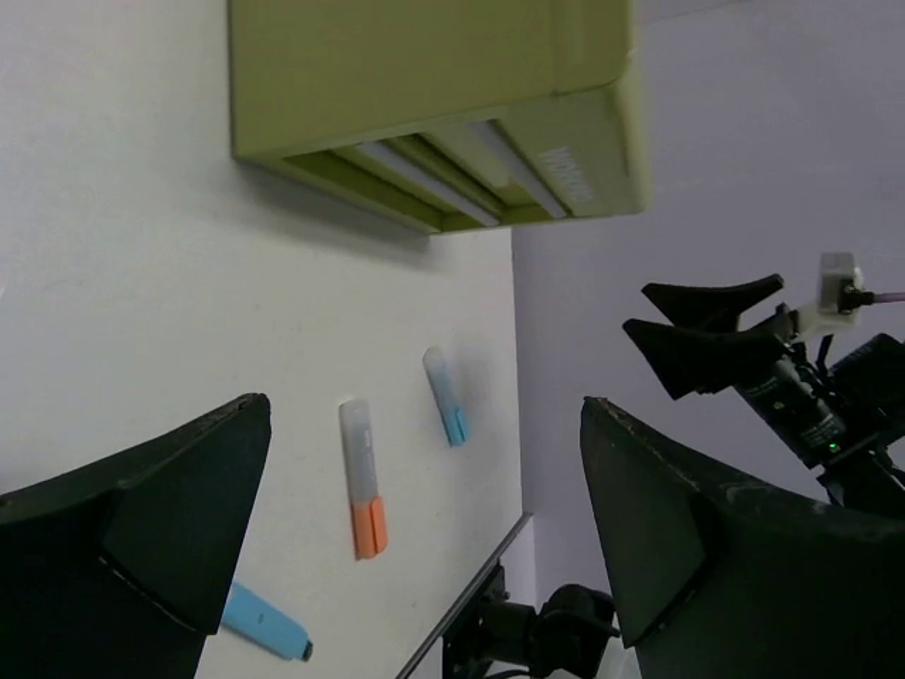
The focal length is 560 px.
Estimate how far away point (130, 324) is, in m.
0.24
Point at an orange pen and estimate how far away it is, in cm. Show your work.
Position in the image: (364, 478)
Edge pixels: (354, 399), (373, 558)
Size in pixels = √((373 - 354)² + (558 - 399)²) = 160 px
Real size ≈ 11.7 cm
Depth = focal length · real size / size in pixels = 560 · 11.7 / 160 = 41.0 cm
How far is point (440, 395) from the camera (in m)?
0.55
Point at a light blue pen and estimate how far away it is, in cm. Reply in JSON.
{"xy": [446, 398], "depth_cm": 55.7}
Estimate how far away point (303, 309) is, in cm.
35.8
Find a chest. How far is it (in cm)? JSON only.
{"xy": [424, 99], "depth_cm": 25.5}
